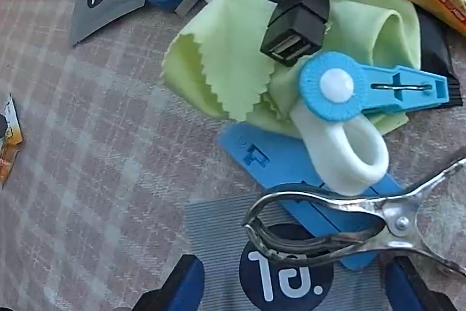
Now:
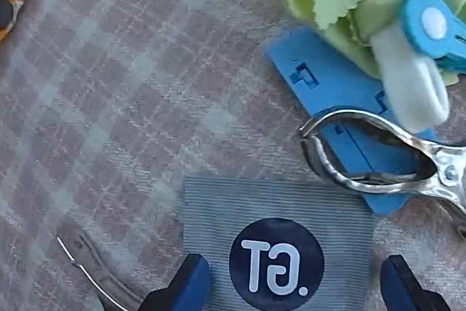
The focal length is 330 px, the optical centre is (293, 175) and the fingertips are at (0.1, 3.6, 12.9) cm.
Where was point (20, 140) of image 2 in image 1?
[55, 240]
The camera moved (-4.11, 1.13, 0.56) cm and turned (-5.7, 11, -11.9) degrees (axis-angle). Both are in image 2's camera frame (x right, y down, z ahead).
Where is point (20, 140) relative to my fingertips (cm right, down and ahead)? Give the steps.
Same point in image 1: (55, 240)
Lens distortion: significant, but it mostly cancels in the depth
Corrected for the turn = (55, 240) rotated by (5.7, -11, 11.9) degrees = (-62, 149)
Parallax in x = -62 - 20 = -82 px
Pixels from centre = -62 - 293 = -355 px
Depth = (focal length × move right - pixels from centre × move ahead) / parallax = (330 × (-4.11) - (-355) × 0.56) / (-82) = (-1356.3 - (-198.8)) / (-82) = -1157.5 / (-82) = 14.1 cm
Right of the camera ≈ -15.8 cm
Down from the camera ≈ -2.0 cm
From the fingertips = (right, down, depth) - fingertips = (-15.8, -2.0, 14.1) - (0.1, 3.6, 12.9) = (-15.9, -5.6, 1.2) cm
Between the fingers? no
